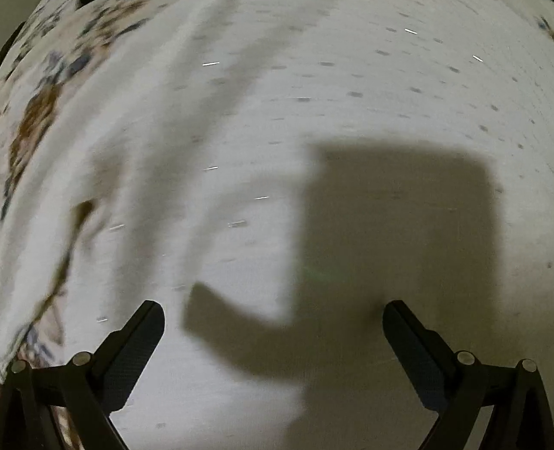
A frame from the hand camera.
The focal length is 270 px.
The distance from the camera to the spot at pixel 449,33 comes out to 13.3 cm.
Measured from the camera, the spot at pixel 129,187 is 16.2 cm away.
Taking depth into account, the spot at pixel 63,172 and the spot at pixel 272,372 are 24.5 cm apart.
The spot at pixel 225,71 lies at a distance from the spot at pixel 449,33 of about 18.3 cm.
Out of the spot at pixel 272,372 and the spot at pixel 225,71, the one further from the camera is the spot at pixel 225,71.
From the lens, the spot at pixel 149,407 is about 13.6 cm away.
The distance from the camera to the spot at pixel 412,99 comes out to 13.6 cm.
